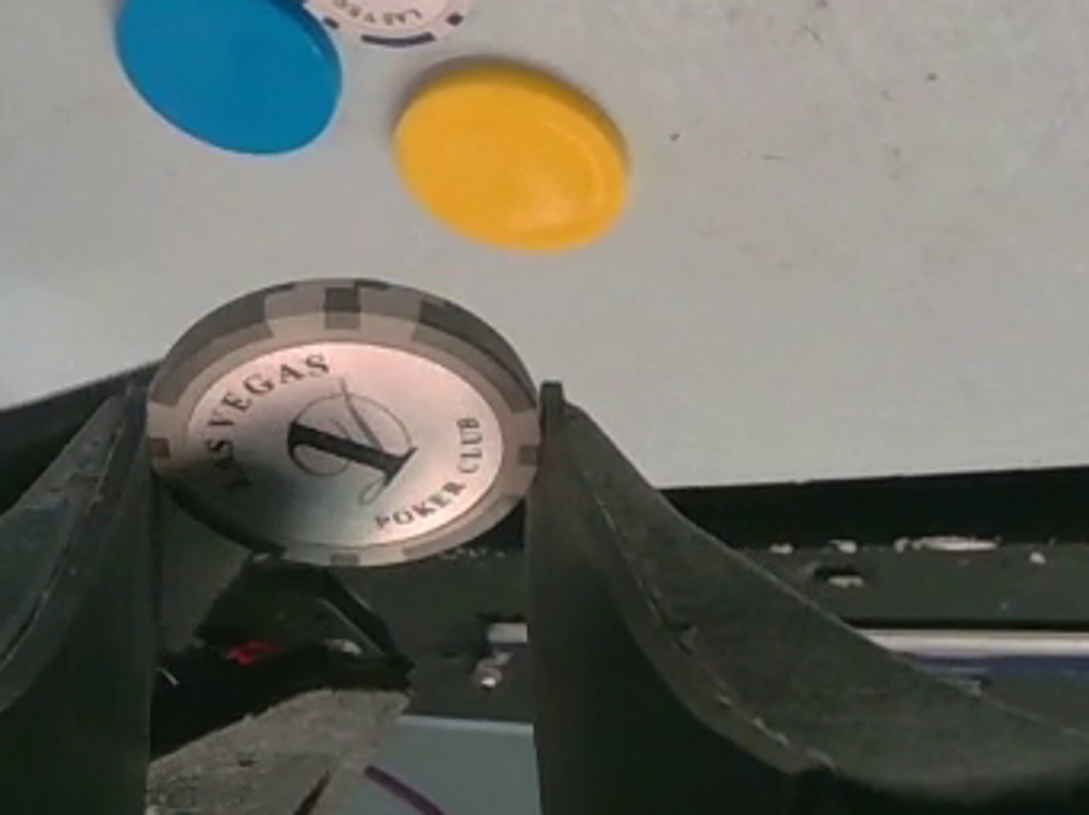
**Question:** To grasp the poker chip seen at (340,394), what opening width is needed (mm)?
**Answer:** roughly 38 millimeters

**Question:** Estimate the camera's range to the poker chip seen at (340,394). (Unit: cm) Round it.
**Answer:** roughly 13 centimeters

